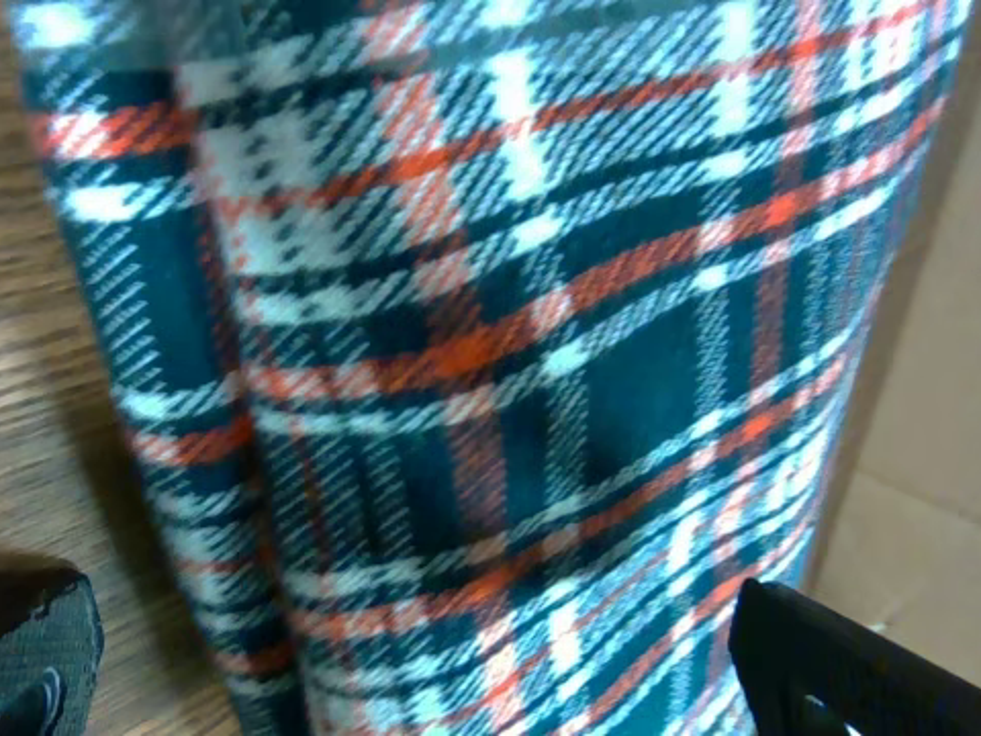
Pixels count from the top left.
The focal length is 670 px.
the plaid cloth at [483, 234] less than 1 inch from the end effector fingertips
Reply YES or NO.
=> NO
